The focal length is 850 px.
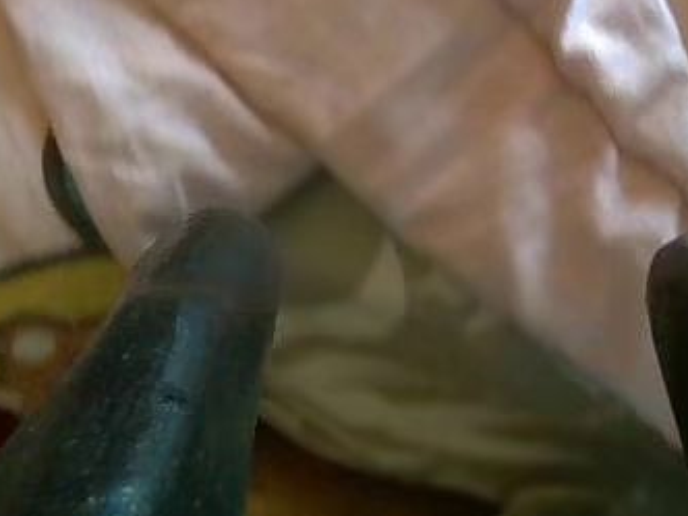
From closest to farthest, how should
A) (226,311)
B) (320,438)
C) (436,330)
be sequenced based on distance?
(226,311), (436,330), (320,438)

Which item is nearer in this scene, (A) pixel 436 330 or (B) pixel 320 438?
(A) pixel 436 330

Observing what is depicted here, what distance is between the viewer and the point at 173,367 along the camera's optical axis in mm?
66

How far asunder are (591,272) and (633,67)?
0.050 meters

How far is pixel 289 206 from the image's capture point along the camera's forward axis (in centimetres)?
22.2

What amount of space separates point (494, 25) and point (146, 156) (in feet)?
0.279

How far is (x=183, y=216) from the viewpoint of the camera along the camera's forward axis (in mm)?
200

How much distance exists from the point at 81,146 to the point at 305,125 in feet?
0.166

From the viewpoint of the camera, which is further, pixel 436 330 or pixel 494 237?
pixel 436 330

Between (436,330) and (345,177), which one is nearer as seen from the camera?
(345,177)

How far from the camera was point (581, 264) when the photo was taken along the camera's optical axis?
20.0cm

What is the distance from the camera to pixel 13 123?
0.190m

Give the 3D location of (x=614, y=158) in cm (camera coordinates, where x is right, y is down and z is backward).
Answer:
(6.3, -2.3, -19.1)

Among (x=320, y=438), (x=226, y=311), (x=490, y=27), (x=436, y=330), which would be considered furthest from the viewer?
(x=320, y=438)

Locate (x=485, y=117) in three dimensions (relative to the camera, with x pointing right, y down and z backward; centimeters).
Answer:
(3.3, -3.3, -19.3)

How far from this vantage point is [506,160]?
0.642ft

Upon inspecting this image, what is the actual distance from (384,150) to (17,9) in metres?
0.088

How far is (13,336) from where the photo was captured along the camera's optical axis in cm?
20.8

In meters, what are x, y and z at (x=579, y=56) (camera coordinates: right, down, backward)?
(0.053, -0.046, -0.184)

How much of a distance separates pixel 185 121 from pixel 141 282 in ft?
0.394

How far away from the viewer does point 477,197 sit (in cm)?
20.0

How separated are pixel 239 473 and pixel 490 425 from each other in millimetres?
237

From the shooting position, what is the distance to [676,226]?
192 mm
